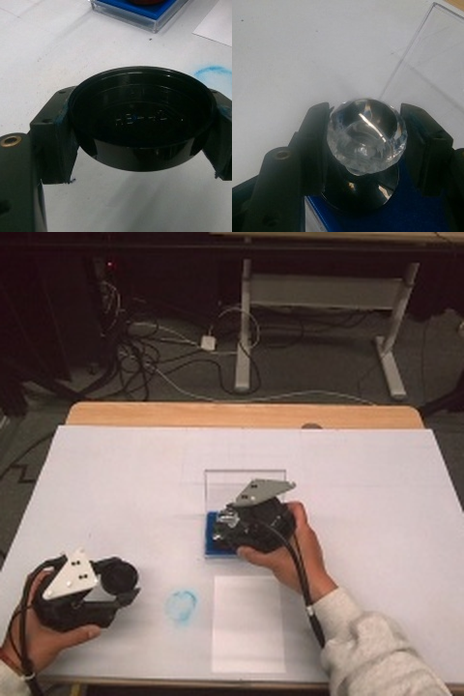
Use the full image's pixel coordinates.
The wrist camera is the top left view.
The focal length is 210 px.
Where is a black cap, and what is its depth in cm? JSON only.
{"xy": [141, 122], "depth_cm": 10.2}
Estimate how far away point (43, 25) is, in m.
0.23
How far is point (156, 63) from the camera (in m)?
0.18
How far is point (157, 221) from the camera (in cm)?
11.9
